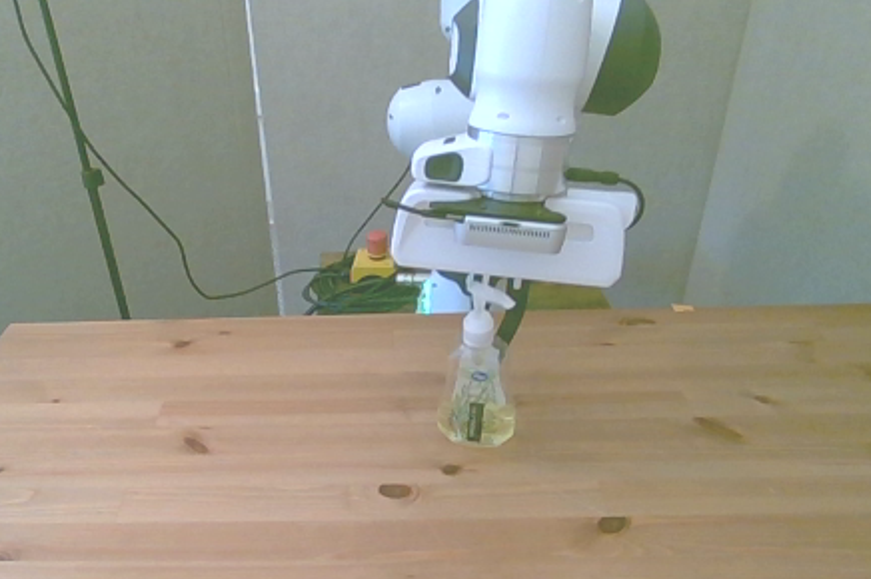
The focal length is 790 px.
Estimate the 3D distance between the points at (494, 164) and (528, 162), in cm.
2.6
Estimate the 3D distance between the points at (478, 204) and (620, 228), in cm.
11.8
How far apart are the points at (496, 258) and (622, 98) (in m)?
0.176
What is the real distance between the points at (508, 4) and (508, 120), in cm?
8.1
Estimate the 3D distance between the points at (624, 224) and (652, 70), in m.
0.144
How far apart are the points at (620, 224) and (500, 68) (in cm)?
16.2
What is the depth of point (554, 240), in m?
0.663
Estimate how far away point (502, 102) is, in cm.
60.6
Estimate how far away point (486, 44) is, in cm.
59.8
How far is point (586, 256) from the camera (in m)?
0.664
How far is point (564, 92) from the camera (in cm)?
60.0
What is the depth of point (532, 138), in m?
0.609
